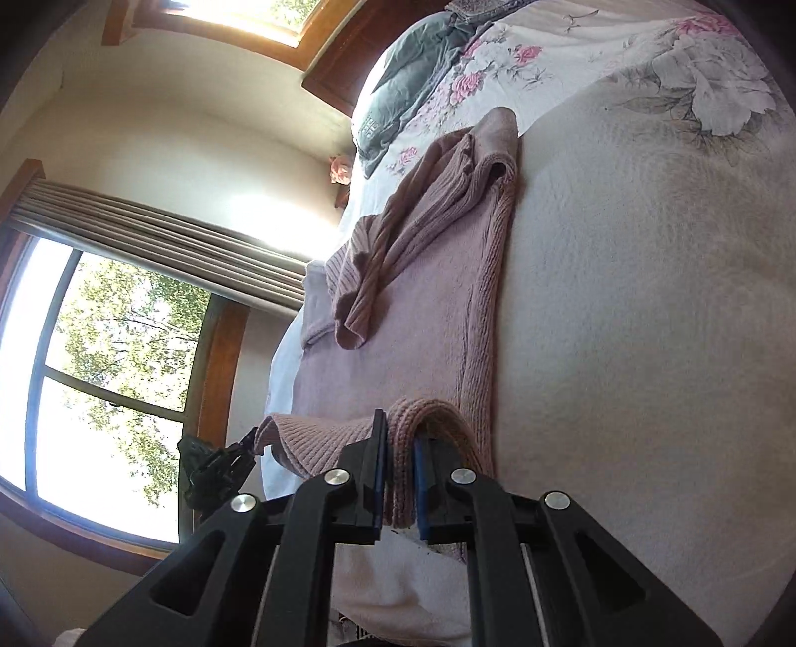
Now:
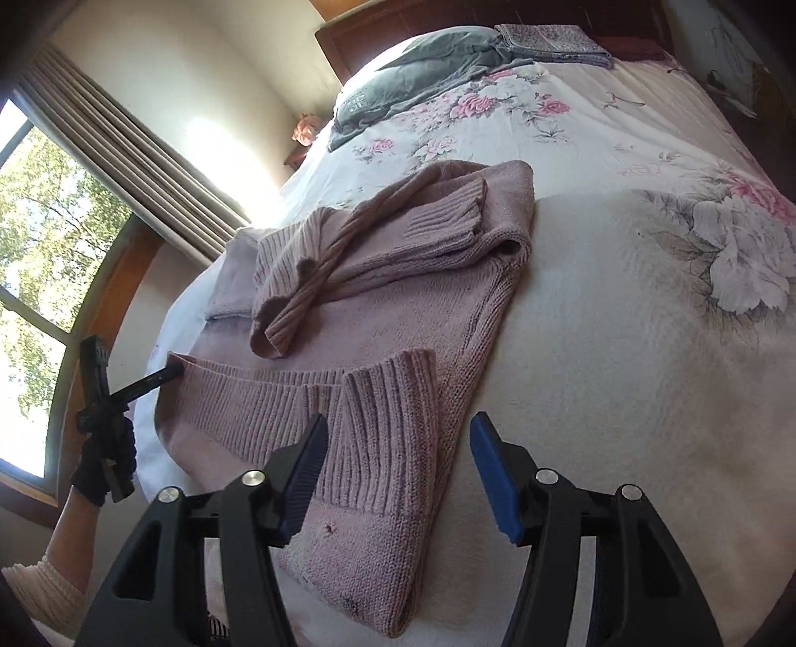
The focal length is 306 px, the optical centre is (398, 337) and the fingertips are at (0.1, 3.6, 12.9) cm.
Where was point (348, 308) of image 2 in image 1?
[402, 280]
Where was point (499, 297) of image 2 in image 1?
[501, 209]
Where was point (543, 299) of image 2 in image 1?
[537, 195]
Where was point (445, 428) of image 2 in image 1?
[481, 324]
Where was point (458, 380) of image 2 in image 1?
[482, 280]
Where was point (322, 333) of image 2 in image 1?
[389, 310]
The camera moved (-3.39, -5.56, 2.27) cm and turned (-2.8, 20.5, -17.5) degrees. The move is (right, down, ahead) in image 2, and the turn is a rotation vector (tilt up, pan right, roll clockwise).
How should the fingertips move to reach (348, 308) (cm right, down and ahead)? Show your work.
In image 1: (402, 280)
Lens distortion: small
Corrected for the turn = (402, 280) rotated by (2.8, -20.5, 17.5) degrees = (311, 248)
Parallax in y = 248 - 308 = -60 px
Pixels from centre = 248 - 337 = -89 px
Depth = (focal length * move down - pixels from centre * move ahead) / parallax = (306 * (-5.56) - (-89) * 2.27) / (-60) = (-1701.36 - (-202.03)) / (-60) = -1499.33 / (-60) = 25.0 cm
Right of the camera = (x - centre x) * depth / focal length = (348 - 398) * 25.0 / 306 = -4.1 cm
Down from the camera = (y - centre y) * depth / focal length = (308 - 337) * 25.0 / 306 = -2.4 cm
Offset = (right, down, depth) - fingertips = (-4.1, -2.4, 25.0) - (0.1, 3.6, 12.9) = (-4.2, -6.0, 12.1) cm
Would the fingertips close on that exact spot? no
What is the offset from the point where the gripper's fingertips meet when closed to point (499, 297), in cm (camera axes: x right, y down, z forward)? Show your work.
In image 1: (501, 209)
Lens distortion: too large to triangulate
Depth by eye ~ 16.8 cm
Right of the camera ~ 5.8 cm
Down from the camera ~ -2.3 cm
Offset = (right, down, depth) - fingertips = (5.8, -2.3, 16.8) - (0.1, 3.6, 12.9) = (5.7, -5.9, 3.9) cm
Would the fingertips close on that exact spot? no
